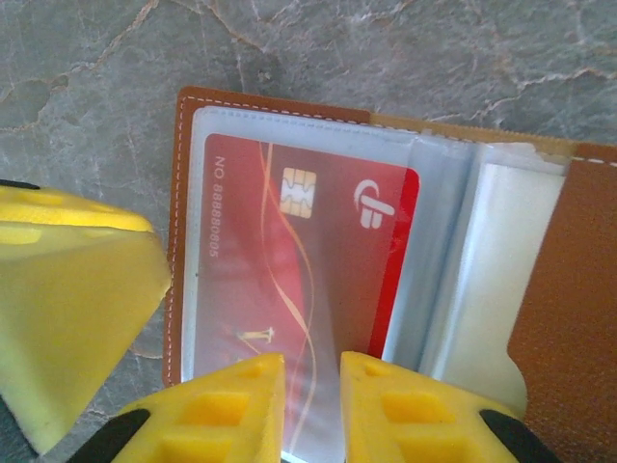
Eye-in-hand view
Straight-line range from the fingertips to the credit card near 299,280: one inch.
